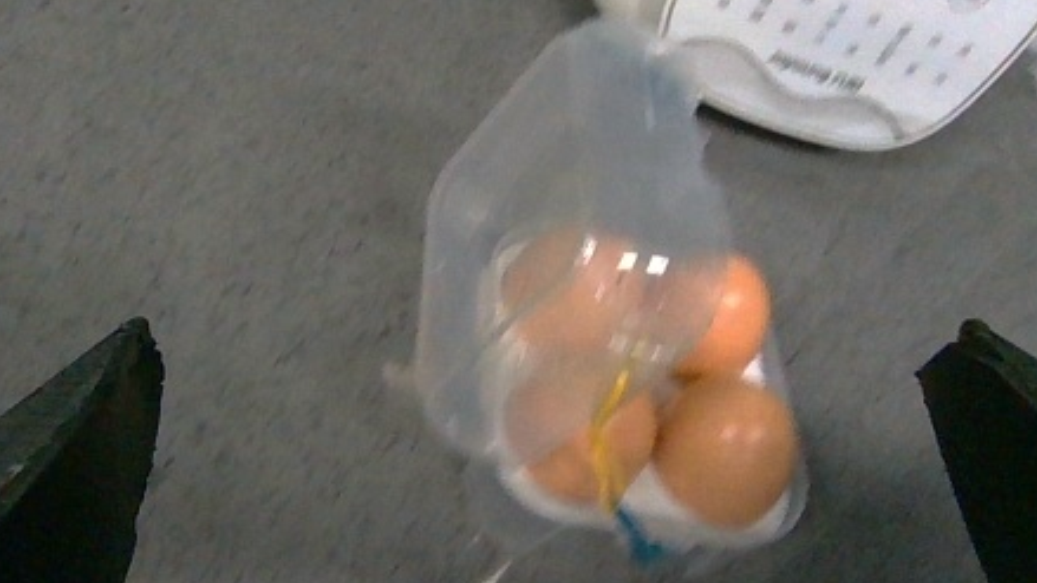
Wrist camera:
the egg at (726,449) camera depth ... 254 mm
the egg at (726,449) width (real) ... 39 mm
